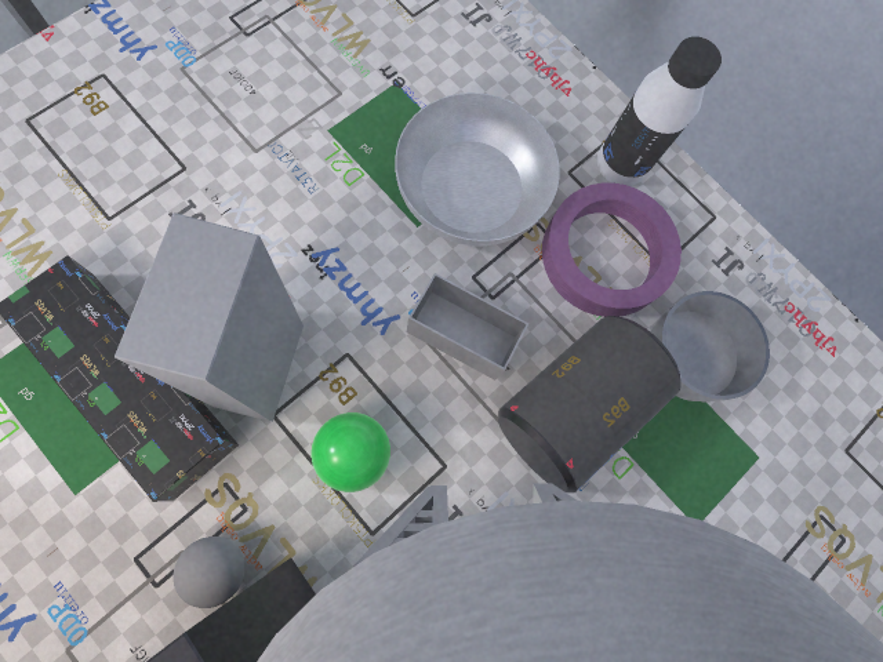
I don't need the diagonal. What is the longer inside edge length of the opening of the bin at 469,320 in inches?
roughly 2.9 inches

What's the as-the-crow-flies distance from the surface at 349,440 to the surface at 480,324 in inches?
roughly 5.6 inches

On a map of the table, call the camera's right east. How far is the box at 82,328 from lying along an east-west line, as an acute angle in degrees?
roughly 47°

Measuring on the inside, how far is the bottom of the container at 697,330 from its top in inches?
roughly 1.3 inches

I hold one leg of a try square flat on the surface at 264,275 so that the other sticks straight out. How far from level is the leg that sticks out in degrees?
roughly 0°

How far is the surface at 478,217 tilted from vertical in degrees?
roughly 90°

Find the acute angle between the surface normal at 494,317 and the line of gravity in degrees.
roughly 89°

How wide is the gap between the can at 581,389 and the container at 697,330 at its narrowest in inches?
roughly 0.3 inches

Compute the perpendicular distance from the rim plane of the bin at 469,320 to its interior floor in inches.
roughly 1.5 inches

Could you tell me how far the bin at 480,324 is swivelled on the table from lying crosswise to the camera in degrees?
roughly 28°

